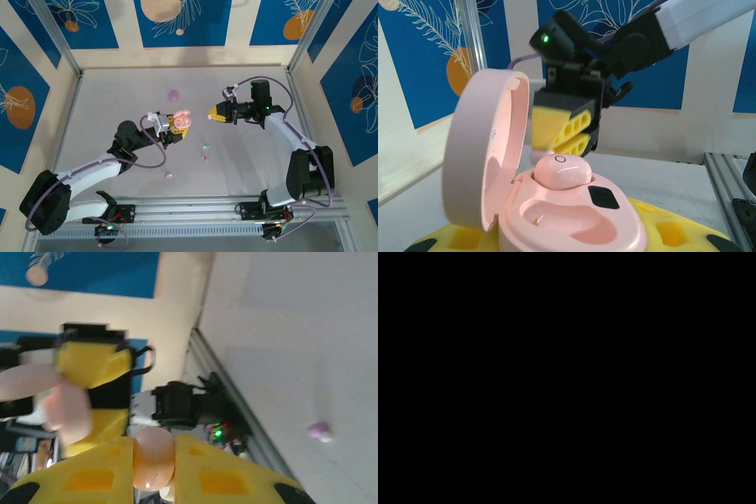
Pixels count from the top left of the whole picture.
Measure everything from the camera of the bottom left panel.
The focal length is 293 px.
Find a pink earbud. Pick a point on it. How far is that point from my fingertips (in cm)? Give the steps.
Where the fingertips would meet: at (155, 449), depth ≈ 9.4 cm
Pink earbud: at (153, 456), depth ≈ 8.2 cm
Forward = object depth − fingertip depth = 8.2 − 9.4 = -1.2 cm
Right of the fingertips ≈ -0.1 cm
Down from the fingertips ≈ -0.2 cm
Straight-line distance = √(forward² + right² + down²) = √((-1.2)² + (-0.1)² + (-0.2)²) = 1.2 cm
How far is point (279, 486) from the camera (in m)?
0.061
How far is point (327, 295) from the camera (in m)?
0.348
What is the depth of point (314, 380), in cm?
36.0
